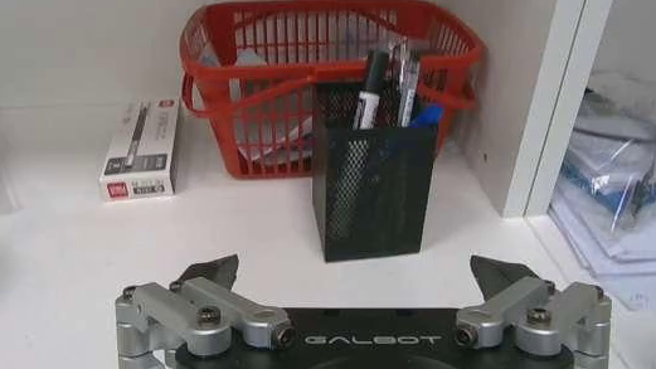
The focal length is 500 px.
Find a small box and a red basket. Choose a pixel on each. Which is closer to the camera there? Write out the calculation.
Small box: pixel (139, 150), depth ~ 42.6 cm
Red basket: pixel (326, 67), depth ~ 36.1 cm
Comparison: 36.1 < 42.6
Closer: red basket
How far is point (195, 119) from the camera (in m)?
0.507
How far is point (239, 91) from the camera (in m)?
0.380
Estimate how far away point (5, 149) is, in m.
0.445
